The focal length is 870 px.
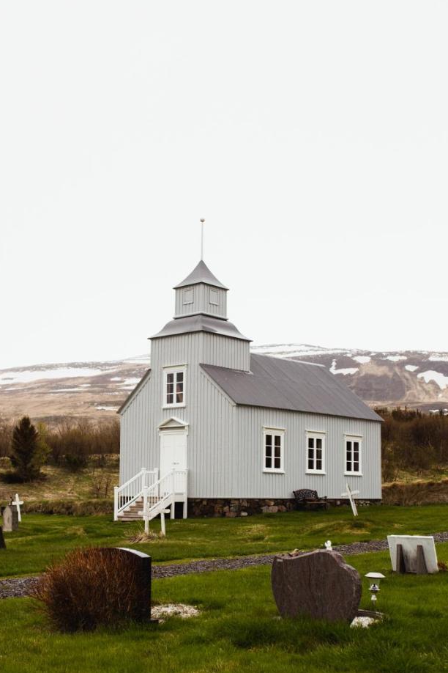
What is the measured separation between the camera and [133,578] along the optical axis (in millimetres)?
9915

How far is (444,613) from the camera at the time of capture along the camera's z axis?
972cm

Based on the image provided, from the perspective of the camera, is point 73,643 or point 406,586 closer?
point 73,643

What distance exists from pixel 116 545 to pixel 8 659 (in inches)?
511

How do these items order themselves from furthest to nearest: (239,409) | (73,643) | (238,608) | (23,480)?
(23,480) → (239,409) → (238,608) → (73,643)

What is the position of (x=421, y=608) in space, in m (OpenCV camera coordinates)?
(2.26, 3.11, 9.90)

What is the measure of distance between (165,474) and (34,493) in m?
11.7

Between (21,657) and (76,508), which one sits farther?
(76,508)

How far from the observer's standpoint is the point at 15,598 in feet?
41.0

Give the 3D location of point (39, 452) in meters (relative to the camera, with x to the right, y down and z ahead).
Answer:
(-9.86, 6.23, 45.84)

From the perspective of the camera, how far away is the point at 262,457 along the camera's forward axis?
3342 cm

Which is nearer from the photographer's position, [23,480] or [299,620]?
[299,620]

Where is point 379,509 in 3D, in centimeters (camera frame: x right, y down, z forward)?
(605, 673, 3374)

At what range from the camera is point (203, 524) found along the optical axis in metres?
28.7

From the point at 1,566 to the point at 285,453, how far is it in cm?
1876

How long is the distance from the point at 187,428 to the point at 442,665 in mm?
25930

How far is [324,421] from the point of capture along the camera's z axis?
37.1 metres

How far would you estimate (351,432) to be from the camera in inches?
1521

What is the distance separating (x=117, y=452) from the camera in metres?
53.1

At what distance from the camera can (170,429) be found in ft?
111

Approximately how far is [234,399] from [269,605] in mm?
21428

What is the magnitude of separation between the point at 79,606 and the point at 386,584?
15.2ft

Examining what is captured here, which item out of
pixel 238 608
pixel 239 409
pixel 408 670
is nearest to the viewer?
pixel 408 670
